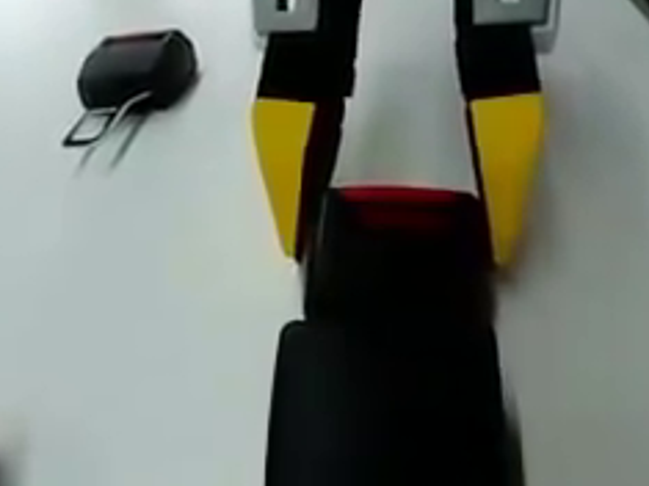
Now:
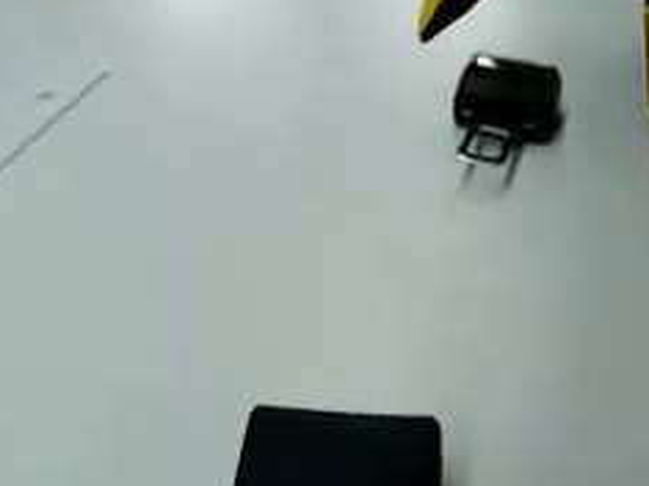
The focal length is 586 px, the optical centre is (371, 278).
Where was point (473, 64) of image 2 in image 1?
[99, 47]
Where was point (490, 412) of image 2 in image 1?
[51, 383]
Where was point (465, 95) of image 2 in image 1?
[83, 80]
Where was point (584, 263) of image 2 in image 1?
[172, 218]
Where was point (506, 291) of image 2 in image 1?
[88, 262]
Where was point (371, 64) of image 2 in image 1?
[40, 74]
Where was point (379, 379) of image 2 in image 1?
out of view
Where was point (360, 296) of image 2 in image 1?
out of view
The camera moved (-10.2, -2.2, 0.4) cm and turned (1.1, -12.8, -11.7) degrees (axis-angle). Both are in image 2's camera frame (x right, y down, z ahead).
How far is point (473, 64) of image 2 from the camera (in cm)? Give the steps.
In image 1: (99, 47)
Lens distortion: too large to triangulate
Depth by eye ≈ 27.0 cm
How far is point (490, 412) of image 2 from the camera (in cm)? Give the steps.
In image 1: (51, 383)
Lens distortion: too large to triangulate
Depth by eye ≈ 17.3 cm
